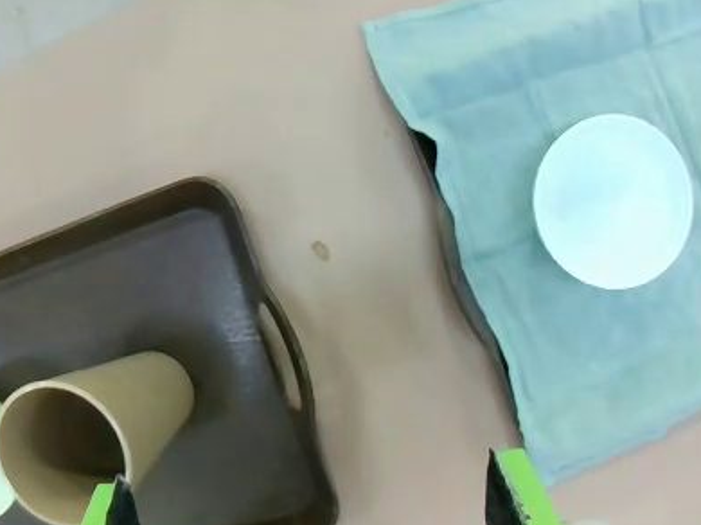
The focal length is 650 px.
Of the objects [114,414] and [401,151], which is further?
[401,151]

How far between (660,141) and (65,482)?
434 mm

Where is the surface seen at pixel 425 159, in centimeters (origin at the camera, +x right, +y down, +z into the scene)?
(5.5, -7.4, 46.7)

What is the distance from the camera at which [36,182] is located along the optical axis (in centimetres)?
46.0

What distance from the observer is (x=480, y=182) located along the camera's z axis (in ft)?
1.44

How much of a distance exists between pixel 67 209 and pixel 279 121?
0.574ft

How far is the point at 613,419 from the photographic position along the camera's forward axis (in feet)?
1.51

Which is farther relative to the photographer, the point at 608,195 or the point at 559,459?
the point at 559,459

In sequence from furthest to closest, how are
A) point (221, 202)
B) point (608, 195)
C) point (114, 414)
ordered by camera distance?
point (221, 202), point (608, 195), point (114, 414)

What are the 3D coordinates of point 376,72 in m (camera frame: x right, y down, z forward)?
(0.021, -0.138, 0.462)

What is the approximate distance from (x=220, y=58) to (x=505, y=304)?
273 mm

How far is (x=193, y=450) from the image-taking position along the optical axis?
0.47 meters

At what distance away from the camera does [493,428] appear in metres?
0.48

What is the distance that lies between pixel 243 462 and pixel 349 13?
345 millimetres

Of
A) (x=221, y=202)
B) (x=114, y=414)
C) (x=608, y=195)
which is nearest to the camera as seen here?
(x=114, y=414)

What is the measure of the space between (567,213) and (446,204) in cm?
8.4

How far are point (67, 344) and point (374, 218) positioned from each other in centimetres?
25.2

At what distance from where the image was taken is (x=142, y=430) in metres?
0.34

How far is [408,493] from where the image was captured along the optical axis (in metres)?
0.48

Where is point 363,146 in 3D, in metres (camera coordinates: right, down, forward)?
(0.010, -0.083, 0.464)

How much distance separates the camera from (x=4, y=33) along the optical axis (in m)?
1.24

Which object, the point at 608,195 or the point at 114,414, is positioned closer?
the point at 114,414

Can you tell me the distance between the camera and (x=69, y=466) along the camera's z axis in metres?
0.38
